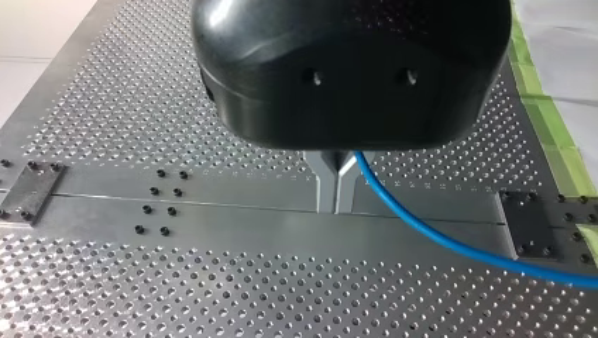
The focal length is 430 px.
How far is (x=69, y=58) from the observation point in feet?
2.426

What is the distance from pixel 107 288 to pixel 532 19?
0.899 meters

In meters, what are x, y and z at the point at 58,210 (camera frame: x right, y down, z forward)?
(-0.303, 0.035, 0.532)

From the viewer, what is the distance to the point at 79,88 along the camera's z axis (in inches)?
27.14

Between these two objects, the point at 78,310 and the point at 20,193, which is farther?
the point at 20,193

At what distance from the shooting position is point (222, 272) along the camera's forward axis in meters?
0.482

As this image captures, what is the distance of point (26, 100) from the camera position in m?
0.666

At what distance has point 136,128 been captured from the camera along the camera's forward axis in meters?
0.631

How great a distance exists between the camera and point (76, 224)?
520mm

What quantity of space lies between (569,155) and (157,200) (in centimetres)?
57.3

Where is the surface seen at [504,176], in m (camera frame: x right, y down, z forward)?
(0.273, -0.008, 0.587)

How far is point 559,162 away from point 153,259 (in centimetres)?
55.7

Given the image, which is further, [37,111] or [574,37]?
[574,37]

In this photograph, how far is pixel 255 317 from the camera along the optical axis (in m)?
0.449

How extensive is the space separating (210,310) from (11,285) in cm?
22.1

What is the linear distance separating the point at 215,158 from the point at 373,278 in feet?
0.890

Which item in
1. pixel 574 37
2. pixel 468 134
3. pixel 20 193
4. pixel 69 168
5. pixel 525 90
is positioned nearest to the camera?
pixel 20 193

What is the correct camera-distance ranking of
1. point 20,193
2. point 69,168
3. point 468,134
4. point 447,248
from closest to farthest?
point 447,248
point 20,193
point 69,168
point 468,134

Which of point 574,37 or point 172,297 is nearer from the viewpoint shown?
point 172,297

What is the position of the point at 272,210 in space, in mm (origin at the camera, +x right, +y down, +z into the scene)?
(-39, 36, 540)

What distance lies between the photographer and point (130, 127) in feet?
2.074

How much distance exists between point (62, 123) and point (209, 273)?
34.9 centimetres

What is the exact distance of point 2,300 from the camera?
45.5 centimetres
